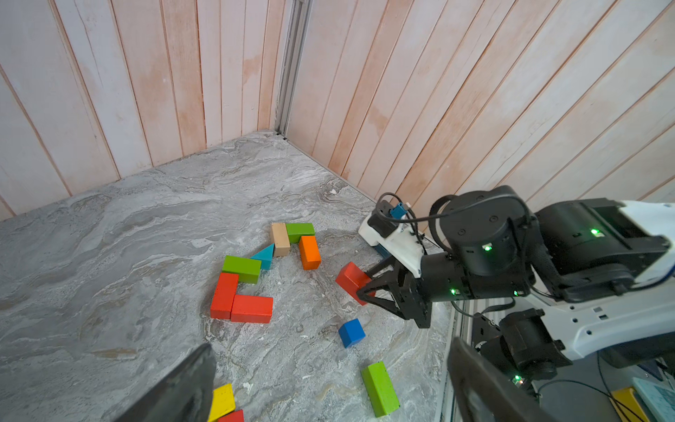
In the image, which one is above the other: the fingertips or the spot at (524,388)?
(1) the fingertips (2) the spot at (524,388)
(1)
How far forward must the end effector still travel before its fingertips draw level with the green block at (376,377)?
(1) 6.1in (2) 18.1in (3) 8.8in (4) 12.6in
(1)
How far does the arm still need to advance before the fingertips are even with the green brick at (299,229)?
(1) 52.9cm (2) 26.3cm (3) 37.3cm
(3)
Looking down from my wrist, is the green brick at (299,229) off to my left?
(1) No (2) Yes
(2)
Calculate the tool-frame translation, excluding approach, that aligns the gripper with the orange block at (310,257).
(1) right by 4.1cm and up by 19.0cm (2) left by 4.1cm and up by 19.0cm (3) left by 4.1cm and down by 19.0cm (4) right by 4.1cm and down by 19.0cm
(3)
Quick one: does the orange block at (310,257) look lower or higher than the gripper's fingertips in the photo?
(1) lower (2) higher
(2)
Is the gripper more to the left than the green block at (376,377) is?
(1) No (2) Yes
(2)
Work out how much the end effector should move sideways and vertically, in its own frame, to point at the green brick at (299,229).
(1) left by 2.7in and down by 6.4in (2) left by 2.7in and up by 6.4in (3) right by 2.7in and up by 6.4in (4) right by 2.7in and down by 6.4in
(1)
